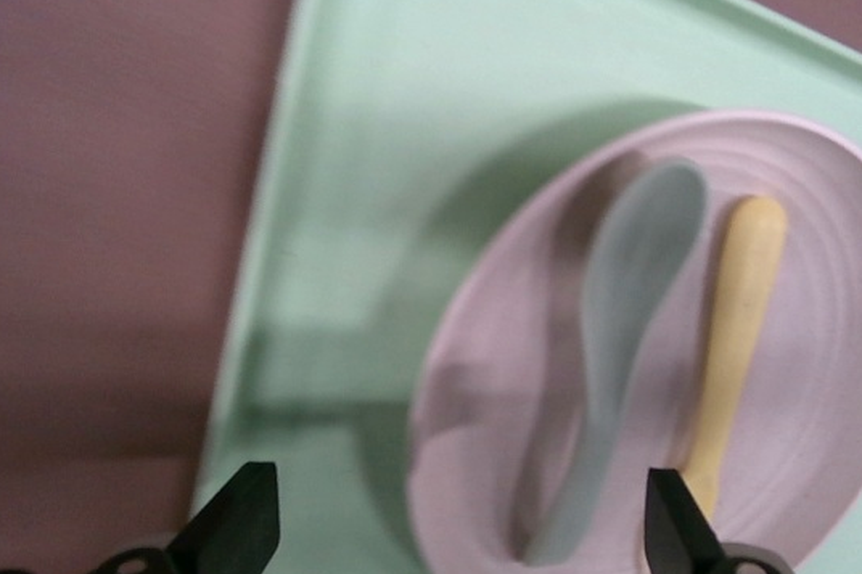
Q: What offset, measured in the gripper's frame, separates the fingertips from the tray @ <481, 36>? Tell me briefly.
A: 0.2 inches right, 4.9 inches up and 0.7 inches forward, gripper frame.
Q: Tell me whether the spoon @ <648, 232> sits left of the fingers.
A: No
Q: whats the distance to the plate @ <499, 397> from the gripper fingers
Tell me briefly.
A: Something like 1.5 inches.
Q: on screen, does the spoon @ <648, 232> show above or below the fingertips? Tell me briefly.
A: The spoon @ <648, 232> appears above the fingertips in the photo.
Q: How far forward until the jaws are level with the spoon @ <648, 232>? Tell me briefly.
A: Approximately 0.9 inches.
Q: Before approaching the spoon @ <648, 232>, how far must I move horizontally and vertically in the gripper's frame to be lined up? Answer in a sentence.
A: Aligning the claw with the spoon @ <648, 232> in the tool frame takes 2.1 inches right and 2.8 inches up.
